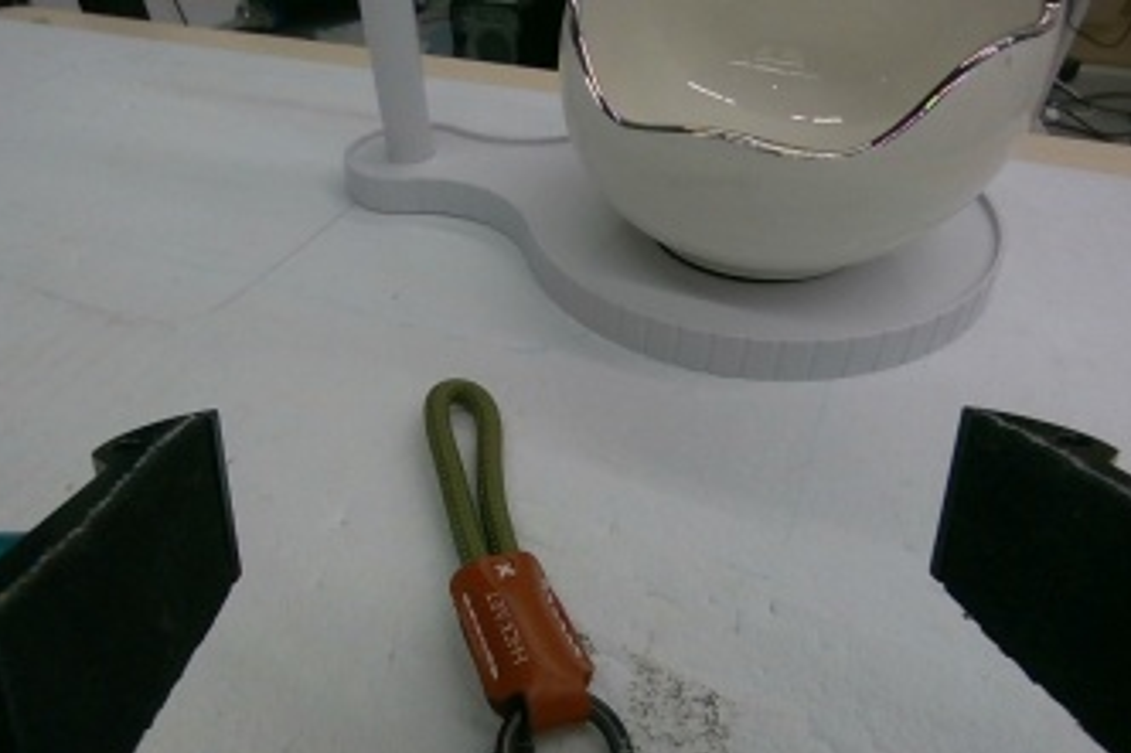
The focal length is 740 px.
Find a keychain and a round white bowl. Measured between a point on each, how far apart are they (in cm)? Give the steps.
Keychain: pixel (526, 649), depth ~ 14.8 cm
Round white bowl: pixel (798, 127), depth ~ 25.9 cm
Difference across the image ~ 17.7 cm
Depth difference = 25.9 - 14.8 = 11.1 cm
Total distance = sqrt(difference across the image**2 + depth difference**2) = sqrt(17.7**2 + 11.1**2) = 20.9 cm
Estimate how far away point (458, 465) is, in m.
0.195
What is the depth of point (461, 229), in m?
0.297
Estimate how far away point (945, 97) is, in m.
0.173
